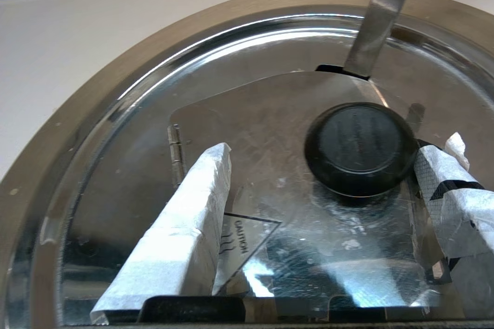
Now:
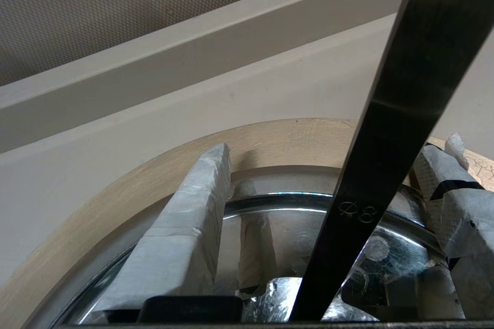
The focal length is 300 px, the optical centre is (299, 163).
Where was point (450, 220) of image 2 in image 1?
on the gripper
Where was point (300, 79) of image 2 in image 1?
out of view
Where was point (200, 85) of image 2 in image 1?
out of view
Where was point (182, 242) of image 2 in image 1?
on the gripper
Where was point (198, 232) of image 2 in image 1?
on the gripper
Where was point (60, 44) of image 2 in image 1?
out of view
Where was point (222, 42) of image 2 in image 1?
out of view
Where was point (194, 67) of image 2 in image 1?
out of view
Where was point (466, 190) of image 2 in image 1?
on the gripper
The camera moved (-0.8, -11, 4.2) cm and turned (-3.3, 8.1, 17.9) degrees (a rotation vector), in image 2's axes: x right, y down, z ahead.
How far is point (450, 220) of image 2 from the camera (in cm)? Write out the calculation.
In image 1: it moves with the camera, so can't triangulate
Estimated depth: about 6.9 cm
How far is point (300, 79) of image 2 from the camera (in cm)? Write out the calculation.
In image 1: out of view, so can't triangulate
Estimated depth: about 15.8 cm
